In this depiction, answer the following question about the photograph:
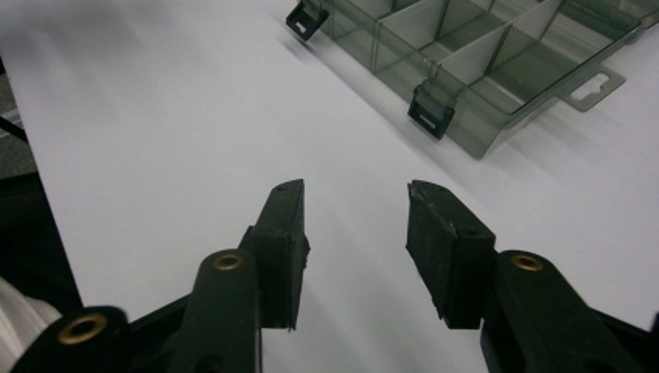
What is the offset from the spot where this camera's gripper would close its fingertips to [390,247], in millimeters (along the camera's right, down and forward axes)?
(23, 23, 62)

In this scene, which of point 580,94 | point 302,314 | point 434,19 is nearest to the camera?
point 302,314

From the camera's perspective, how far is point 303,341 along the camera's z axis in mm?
152

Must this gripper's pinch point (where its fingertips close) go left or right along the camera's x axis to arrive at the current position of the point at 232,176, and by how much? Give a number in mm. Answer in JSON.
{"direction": "left", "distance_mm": 65}

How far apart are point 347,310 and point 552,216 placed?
0.403ft

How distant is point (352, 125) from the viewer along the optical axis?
0.218 m

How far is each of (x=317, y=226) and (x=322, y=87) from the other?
0.105 meters

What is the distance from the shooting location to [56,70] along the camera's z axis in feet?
0.815

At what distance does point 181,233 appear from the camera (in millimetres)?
180

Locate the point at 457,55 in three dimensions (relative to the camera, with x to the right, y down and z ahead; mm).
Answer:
(73, -75, 190)

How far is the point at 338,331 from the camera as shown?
0.154 m

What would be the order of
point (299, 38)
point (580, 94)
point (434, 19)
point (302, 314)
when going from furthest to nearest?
point (299, 38) > point (434, 19) > point (580, 94) > point (302, 314)

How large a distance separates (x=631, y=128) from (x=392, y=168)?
159 millimetres

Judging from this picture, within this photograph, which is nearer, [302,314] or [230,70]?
[302,314]

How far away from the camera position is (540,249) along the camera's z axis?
17.3 centimetres

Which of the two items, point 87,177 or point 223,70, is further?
point 223,70

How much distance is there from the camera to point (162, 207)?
18.8cm

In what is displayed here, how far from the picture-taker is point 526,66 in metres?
0.207

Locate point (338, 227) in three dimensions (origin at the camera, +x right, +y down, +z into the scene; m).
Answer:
(0.005, 0.022, 0.181)

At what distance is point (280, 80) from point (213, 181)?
0.091 m

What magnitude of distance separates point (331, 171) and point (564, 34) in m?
0.213

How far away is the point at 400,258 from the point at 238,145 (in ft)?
0.387

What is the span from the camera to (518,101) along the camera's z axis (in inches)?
8.80

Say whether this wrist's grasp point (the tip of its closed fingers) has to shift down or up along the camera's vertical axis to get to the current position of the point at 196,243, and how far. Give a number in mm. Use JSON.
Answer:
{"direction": "down", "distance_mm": 21}

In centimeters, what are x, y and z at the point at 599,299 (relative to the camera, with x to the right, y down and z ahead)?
(13.0, 5.4, 16.0)

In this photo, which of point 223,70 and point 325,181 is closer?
point 325,181

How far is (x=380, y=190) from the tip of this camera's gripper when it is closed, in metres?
0.083
